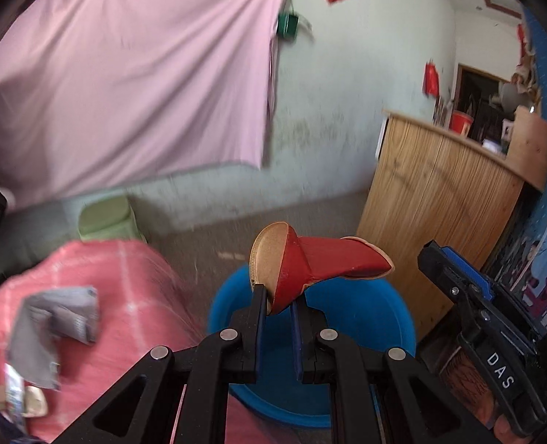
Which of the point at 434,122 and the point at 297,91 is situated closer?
the point at 297,91

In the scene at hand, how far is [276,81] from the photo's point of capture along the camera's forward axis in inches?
37.83

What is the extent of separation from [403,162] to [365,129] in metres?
1.178

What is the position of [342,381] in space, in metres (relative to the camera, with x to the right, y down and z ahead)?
(0.020, 0.046, 0.051)

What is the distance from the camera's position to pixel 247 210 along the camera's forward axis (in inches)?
50.95

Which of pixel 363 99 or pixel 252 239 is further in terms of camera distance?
pixel 363 99

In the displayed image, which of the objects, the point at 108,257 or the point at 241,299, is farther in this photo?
the point at 241,299

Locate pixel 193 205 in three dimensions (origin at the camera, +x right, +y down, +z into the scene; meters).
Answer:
(-0.401, -0.085, 1.081)

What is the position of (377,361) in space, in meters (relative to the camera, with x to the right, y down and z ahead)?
(0.037, 0.049, 0.062)

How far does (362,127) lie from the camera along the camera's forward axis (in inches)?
57.49

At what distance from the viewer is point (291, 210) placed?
1407 millimetres

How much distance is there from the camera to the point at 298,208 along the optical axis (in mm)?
1437

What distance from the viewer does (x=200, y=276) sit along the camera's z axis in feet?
2.887

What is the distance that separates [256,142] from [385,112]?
0.620 meters

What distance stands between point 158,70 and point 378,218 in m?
0.935

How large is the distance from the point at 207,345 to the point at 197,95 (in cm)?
93.6

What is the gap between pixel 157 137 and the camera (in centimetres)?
77.0

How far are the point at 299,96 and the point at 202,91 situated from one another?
1.798 feet

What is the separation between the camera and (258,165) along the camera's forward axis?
1028 mm

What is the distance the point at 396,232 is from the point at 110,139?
3.379ft

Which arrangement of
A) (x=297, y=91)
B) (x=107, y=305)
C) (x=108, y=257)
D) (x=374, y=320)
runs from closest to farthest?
1. (x=107, y=305)
2. (x=108, y=257)
3. (x=374, y=320)
4. (x=297, y=91)

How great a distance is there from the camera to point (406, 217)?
52.2cm

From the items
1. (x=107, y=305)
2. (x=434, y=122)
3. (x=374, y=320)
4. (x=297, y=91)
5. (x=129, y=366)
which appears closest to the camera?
(x=129, y=366)
